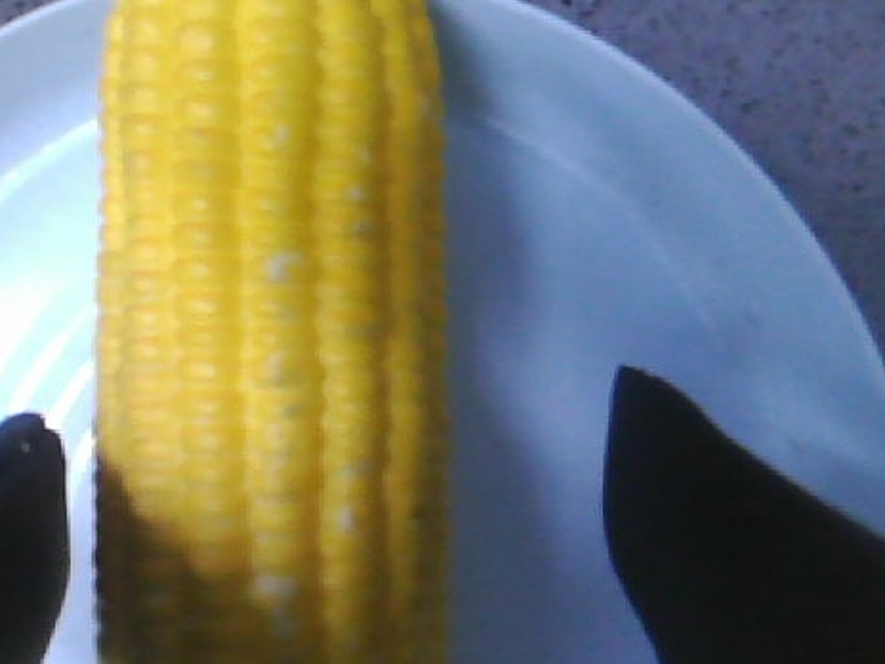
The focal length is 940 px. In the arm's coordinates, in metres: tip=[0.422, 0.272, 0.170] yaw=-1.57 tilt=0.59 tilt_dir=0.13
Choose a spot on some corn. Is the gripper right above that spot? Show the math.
Corn: at (273, 535)
Going straight down, the gripper lands at: (348, 476)
Offset right in the picture ~ -0.008 m
Offset up in the picture ~ -0.007 m
Picture right, in the arm's axes = (cos(yaw), sin(yaw)) = (cos(-1.57), sin(-1.57)) = (0.001, -1.000)
Picture up, in the arm's axes = (-sin(yaw), cos(yaw)) = (1.000, 0.001)
Move = offset right * picture right + offset up * picture up = -0.008 * (0.001, -1.000) + (-0.007) * (1.000, 0.001) = (-0.007, 0.008) m
New position = tip + move = (0.422, 0.272) + (-0.007, 0.008) = (0.415, 0.280) m
Distance to move = sqrt((-0.007)**2 + 0.008**2) = 0.011 m
Lined up (within 0.02 m)? 0.011 < 0.02, so yes
